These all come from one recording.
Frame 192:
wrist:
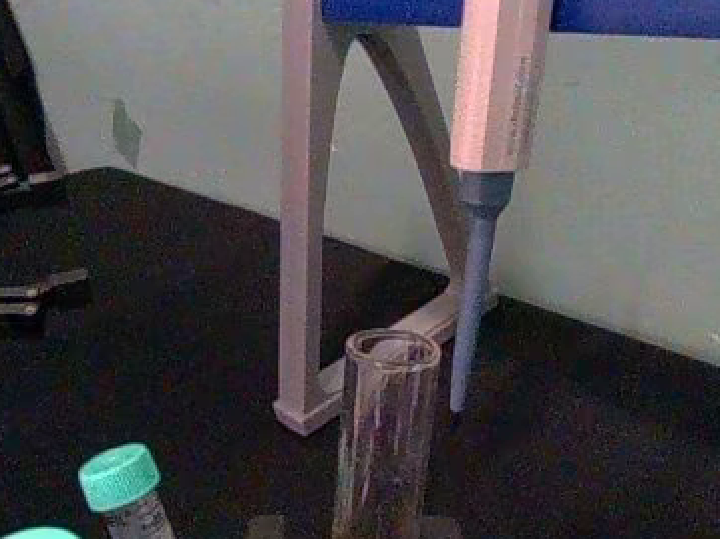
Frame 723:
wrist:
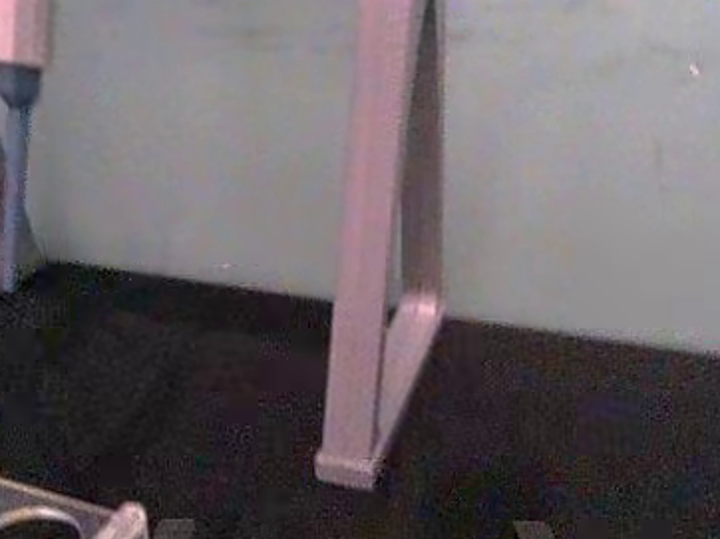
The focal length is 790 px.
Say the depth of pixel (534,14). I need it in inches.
16 inches
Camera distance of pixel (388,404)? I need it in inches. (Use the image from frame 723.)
15 inches
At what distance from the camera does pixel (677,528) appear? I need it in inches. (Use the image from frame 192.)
13 inches
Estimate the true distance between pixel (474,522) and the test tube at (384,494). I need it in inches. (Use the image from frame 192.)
9 inches
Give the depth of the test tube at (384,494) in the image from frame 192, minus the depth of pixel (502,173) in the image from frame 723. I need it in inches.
-12 inches
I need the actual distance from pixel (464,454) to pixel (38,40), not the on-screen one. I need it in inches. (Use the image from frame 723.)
10 inches
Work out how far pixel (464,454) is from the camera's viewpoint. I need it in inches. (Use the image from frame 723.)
14 inches
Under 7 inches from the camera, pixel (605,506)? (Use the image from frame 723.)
no
